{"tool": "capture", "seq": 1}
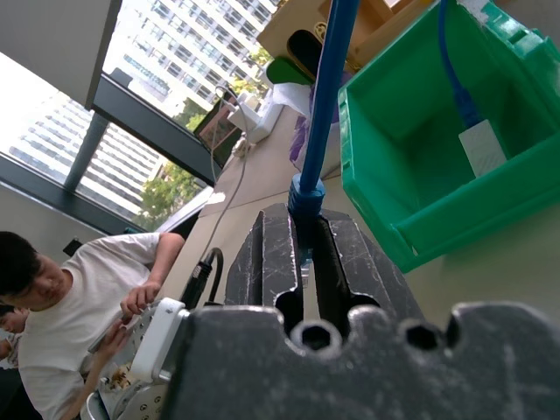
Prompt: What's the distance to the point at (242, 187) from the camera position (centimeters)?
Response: Along the camera's viewing axis, the point at (242, 187) is 72.2 centimeters out.

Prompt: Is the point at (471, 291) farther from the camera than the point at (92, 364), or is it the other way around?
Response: Of the point at (471, 291) and the point at (92, 364), the more remote from the camera is the point at (92, 364).

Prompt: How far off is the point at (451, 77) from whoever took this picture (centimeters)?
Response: The camera is separated from the point at (451, 77) by 23.1 centimeters.

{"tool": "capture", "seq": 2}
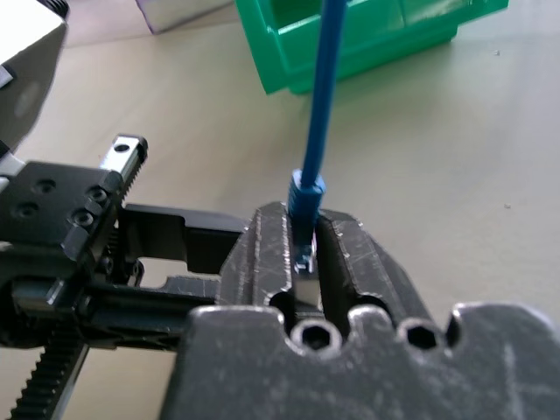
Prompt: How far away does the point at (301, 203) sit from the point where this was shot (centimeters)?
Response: Relative to the camera, the point at (301, 203) sits at a depth of 8.4 centimeters.

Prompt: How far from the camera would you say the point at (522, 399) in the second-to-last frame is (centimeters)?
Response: The camera's distance to the point at (522, 399) in the second-to-last frame comes out to 4.4 centimeters.

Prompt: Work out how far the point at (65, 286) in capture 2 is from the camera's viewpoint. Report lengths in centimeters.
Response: Relative to the camera, the point at (65, 286) in capture 2 sits at a depth of 9.3 centimeters.

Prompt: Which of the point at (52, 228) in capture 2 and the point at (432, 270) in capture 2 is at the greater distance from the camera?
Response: Of the point at (52, 228) in capture 2 and the point at (432, 270) in capture 2, the one with the larger depth is the point at (432, 270) in capture 2.

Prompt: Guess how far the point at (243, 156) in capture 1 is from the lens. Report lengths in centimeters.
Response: As far as I can tell, the point at (243, 156) in capture 1 is 80.3 centimeters from the camera.

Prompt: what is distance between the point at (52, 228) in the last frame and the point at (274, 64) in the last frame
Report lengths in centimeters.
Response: The 3D distance between the point at (52, 228) in the last frame and the point at (274, 64) in the last frame comes to 11.5 centimeters.

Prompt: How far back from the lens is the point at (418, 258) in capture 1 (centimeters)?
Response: The camera is separated from the point at (418, 258) in capture 1 by 20.1 centimeters.

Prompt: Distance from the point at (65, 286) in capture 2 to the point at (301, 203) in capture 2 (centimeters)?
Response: The real-world distance between the point at (301, 203) in capture 2 and the point at (65, 286) in capture 2 is approximately 6.7 centimeters.

